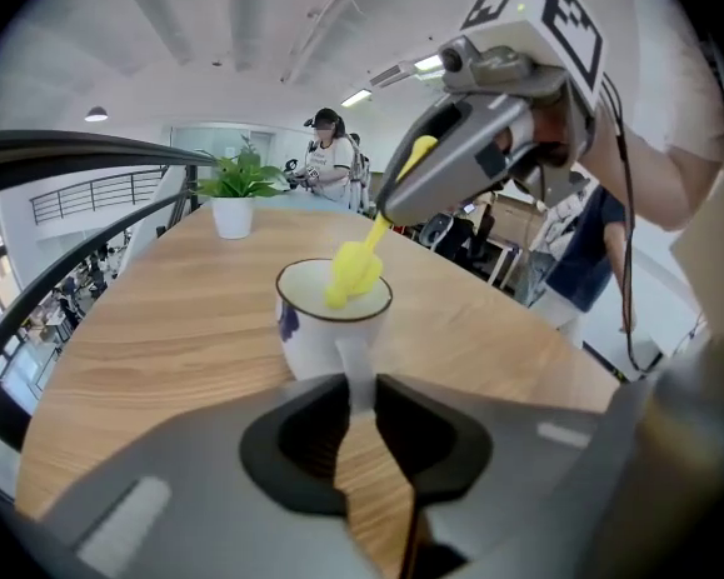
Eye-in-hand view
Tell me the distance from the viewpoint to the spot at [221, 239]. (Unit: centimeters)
38.0 centimeters
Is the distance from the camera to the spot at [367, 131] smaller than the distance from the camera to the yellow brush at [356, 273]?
no
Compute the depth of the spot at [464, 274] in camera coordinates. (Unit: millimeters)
522 millimeters
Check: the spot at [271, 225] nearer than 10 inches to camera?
no
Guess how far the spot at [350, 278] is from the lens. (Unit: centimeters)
14.5 centimeters
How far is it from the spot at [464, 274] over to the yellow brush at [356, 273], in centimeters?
48.8 centimeters
